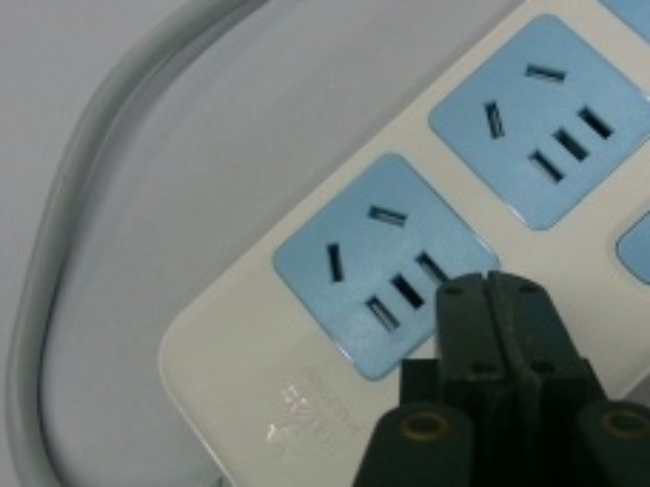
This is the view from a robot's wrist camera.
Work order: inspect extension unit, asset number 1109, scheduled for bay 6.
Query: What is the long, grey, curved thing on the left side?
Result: A cable
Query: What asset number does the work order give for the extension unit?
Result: The work order gives asset number 1109.
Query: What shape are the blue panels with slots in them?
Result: Square with rounded corners
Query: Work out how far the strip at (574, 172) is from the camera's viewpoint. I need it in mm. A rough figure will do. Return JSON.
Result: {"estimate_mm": 111}
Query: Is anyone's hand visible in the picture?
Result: No, none is visible.
